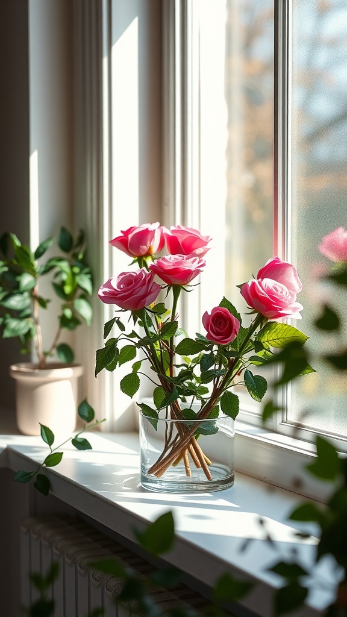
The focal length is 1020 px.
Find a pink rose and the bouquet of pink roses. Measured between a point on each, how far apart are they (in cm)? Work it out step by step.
Pink rose: at (130, 290), depth: about 134.9 cm
Bouquet of pink roses: at (203, 354), depth: about 139.0 cm
Difference in the image plane: about 13.0 cm
Depth difference = 139.0 - 134.9 = 4.1 cm
Total distance = sqrt(difference in the image plane^2 + depth difference^2) = sqrt(13.0^2 + 4.1^2) = 13.6 cm
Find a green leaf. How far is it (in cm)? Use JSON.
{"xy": [280, 334], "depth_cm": 135.0}
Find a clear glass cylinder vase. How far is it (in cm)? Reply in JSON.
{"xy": [187, 454], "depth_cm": 142.9}
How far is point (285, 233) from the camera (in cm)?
148.8
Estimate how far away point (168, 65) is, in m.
1.775
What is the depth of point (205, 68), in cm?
170.5
